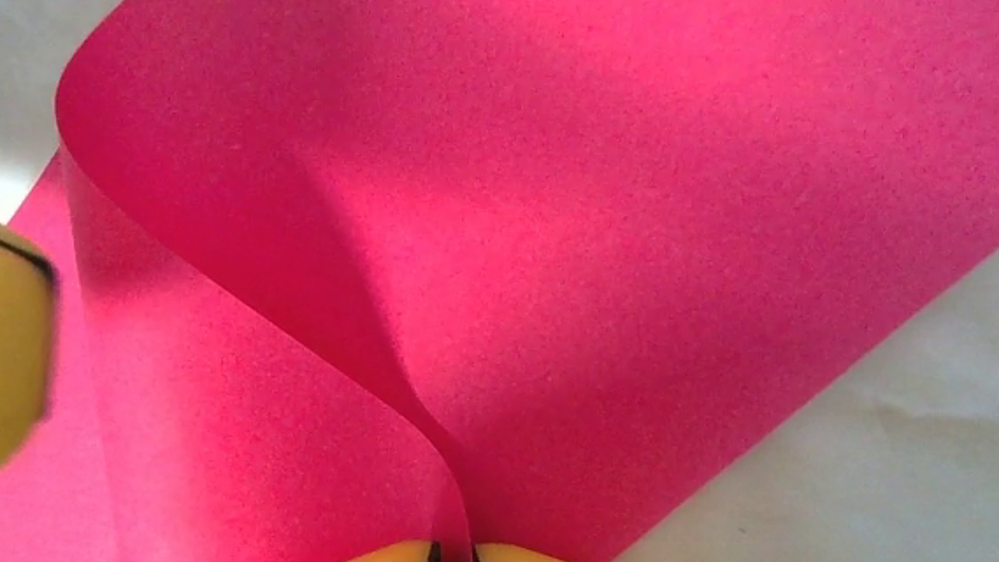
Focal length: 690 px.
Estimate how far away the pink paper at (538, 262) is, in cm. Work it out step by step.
Actual size ≈ 11.4 cm
Edge pixels: (78, 262), (975, 262)
Size in the image = 975 − 78 = 897 px
Distance = focal length × actual size / size in the image = 690 × 11.4 / 897 = 8.8 cm
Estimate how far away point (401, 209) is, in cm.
8.6
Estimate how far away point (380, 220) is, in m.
0.086
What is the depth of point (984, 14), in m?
0.067
